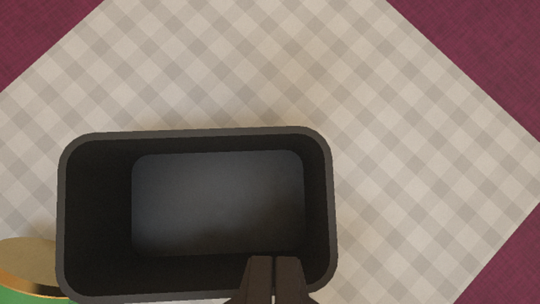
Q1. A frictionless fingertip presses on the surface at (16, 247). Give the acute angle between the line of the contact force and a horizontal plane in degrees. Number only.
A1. 0

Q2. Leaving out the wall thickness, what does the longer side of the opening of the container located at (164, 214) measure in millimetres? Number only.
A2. 135

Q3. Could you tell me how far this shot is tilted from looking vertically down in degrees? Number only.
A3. 6

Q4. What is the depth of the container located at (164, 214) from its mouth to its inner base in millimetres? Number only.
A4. 84

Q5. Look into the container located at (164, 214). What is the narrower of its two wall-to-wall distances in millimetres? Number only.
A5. 79

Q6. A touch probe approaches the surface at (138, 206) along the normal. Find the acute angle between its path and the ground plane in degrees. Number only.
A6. 90

